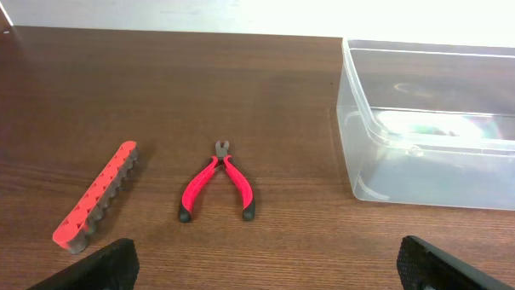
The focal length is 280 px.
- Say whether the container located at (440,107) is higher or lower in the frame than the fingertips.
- In the frame, the container located at (440,107) appears higher than the fingertips.
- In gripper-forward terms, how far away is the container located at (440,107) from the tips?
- In the gripper's forward direction, the gap from the tips to the container located at (440,107) measures 31.5 cm.
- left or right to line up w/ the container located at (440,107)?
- Measured against the claw, the container located at (440,107) lies right.
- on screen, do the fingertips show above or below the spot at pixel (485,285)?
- The fingertips appear above the spot at pixel (485,285) in the 2D image.
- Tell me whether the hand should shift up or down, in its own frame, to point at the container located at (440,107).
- In the gripper's own frame, the vertical direction toward the container located at (440,107) is down.
